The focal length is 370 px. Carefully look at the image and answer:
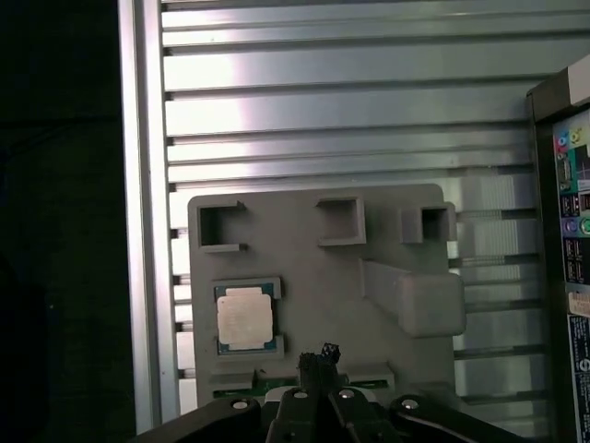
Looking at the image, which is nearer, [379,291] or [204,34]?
[379,291]

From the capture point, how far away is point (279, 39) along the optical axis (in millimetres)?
321

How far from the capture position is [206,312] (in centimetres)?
30.6

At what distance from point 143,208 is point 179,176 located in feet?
0.134

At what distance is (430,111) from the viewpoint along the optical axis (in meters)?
0.321

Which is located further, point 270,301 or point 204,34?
point 204,34

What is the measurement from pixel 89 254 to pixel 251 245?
103.4 cm

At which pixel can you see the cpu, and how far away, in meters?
[246,317], 0.291 meters

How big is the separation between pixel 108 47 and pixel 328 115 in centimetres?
114.7

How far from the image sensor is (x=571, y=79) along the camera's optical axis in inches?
10.42

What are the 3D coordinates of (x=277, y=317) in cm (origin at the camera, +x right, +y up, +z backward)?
(-1.4, -7.6, -30.7)

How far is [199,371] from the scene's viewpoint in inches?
11.95

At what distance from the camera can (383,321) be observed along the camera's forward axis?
30.8cm

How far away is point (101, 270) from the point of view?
114.1cm

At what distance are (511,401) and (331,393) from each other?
11.26 inches

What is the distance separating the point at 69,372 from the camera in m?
1.126

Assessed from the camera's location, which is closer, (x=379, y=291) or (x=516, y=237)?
(x=379, y=291)

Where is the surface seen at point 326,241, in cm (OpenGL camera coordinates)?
(2.4, -1.1, -27.0)
